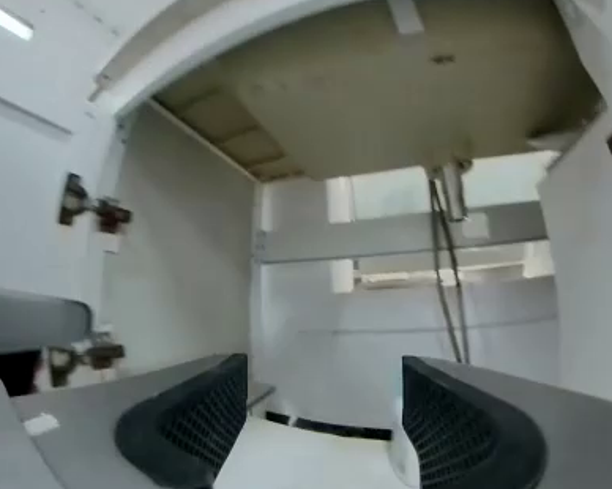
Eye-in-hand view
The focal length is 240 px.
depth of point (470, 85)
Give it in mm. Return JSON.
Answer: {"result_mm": 206}
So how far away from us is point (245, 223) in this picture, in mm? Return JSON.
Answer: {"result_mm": 599}
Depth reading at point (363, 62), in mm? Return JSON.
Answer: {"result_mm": 207}
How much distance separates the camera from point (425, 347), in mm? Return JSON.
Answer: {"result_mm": 466}
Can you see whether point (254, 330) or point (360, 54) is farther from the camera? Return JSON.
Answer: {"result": "point (254, 330)"}
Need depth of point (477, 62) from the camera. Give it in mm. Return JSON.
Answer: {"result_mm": 176}
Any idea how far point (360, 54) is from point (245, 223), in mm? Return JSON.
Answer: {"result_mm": 472}
